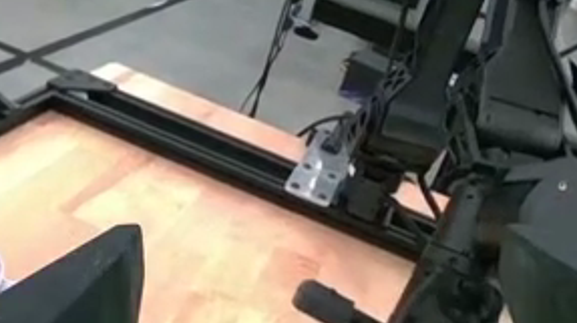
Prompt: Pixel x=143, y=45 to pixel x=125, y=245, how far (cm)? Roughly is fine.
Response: I get 327 centimeters.

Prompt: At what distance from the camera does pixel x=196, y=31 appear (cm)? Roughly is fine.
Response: It's 362 centimeters away.

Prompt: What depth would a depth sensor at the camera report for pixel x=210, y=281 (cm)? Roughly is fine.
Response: Roughly 55 centimeters.

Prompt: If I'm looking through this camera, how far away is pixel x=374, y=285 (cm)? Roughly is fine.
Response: Estimated at 62 centimeters.

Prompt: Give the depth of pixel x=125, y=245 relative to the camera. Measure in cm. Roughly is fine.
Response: 10 centimeters from the camera.

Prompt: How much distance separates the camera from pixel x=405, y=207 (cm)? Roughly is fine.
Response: 73 centimeters.

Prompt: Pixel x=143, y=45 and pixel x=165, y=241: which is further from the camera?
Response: Pixel x=143, y=45, by depth.

